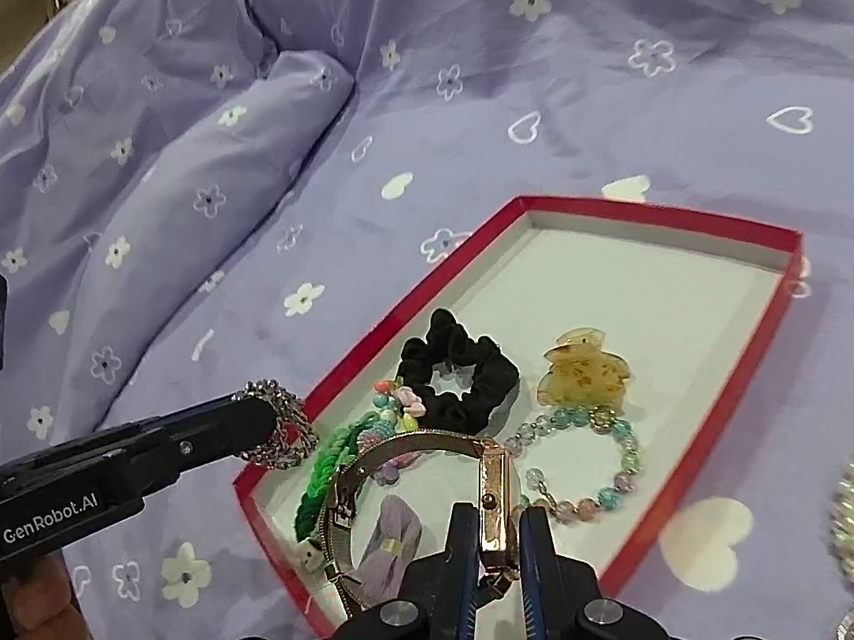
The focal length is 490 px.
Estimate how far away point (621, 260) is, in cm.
29.2
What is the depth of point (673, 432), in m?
0.20
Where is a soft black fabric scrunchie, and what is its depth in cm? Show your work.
Pixel: (449, 347)
Edges: (418, 421), (481, 336)
Size in pixels = sqrt((481 - 418)^2 + (421 - 336)^2) = 106 px
True size: about 5.9 cm
Depth = focal length * true size / size in pixels = 490 * 5.9 / 106 = 27.3 cm
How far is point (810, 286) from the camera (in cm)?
21.7
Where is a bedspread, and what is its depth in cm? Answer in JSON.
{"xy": [243, 144], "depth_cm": 53.5}
